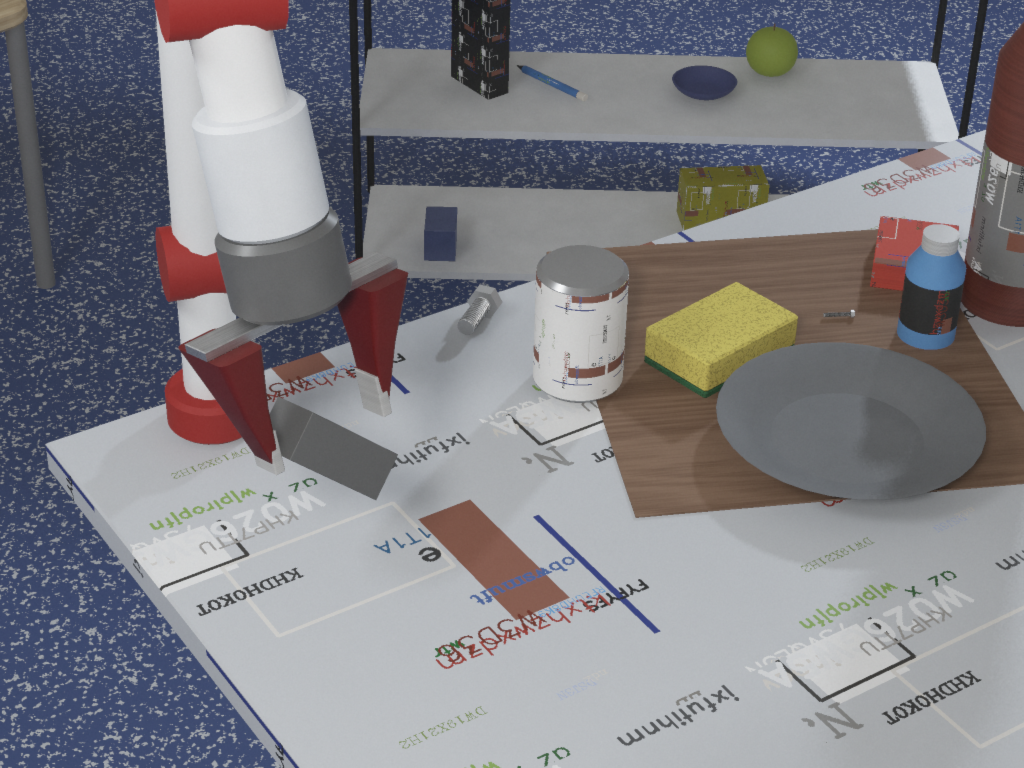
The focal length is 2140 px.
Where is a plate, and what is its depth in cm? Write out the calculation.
Location: (851, 420)
Opposite edges: (717, 403), (985, 438)
Span in the image = sqrt((985 - 717)^2 + (438 - 403)^2) = 270 px
Actual span: about 21.0 cm
Distance from the camera = focal length * actual span / span in the image = 2140 * 21.0 / 270 = 166.4 cm
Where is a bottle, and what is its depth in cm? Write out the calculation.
Location: (932, 290)
Opposite edges: (922, 348), (943, 225)
Span in the image = sqrt((943 - 922)^2 + (348 - 225)^2) = 125 px
Actual span: about 10.7 cm
Distance from the camera = focal length * actual span / span in the image = 2140 * 10.7 / 125 = 183.2 cm
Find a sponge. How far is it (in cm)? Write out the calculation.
Location: (717, 337)
Opposite edges: (660, 370), (783, 308)
Span in the image = sqrt((783 - 660)^2 + (370 - 308)^2) = 138 px
Actual span: about 12.0 cm
Distance from the camera = focal length * actual span / span in the image = 2140 * 12.0 / 138 = 186.1 cm
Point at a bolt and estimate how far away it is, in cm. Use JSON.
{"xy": [479, 308], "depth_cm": 182.6}
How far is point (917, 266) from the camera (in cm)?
178.6
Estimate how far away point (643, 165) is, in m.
3.57
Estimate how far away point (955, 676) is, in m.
1.49
